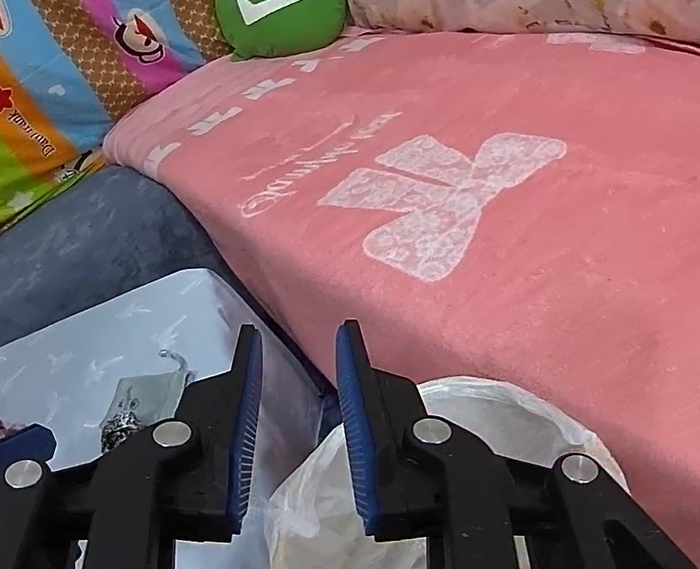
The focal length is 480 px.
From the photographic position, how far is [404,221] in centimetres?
50.8

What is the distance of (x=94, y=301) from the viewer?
2.635ft

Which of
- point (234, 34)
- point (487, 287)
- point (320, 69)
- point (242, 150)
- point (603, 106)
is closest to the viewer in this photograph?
point (487, 287)

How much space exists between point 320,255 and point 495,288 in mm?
192

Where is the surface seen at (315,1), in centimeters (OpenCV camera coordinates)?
(-7.6, -72.2, 109.6)

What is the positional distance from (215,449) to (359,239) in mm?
430

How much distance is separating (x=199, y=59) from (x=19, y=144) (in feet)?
1.76

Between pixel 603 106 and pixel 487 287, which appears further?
pixel 603 106

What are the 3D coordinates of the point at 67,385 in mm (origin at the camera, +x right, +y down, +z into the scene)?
(-336, 133, 508)

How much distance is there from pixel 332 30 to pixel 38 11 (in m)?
0.75

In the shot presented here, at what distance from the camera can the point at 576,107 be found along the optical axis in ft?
1.90

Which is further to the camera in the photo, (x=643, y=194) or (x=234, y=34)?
(x=234, y=34)

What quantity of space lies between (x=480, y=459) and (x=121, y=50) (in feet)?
4.05

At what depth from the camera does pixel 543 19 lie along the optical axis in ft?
2.61

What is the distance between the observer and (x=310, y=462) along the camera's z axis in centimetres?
35.6

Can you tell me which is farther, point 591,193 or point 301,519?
point 591,193

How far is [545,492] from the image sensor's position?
7.6 centimetres

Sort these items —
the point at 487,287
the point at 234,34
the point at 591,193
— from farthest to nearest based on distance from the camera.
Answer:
1. the point at 234,34
2. the point at 591,193
3. the point at 487,287

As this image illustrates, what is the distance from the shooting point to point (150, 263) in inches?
33.82

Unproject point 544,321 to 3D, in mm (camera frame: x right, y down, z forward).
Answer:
(157, 33, 371)

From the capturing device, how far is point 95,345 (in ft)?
1.82

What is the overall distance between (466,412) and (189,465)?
13.65 inches

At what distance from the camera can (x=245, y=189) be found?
0.66m
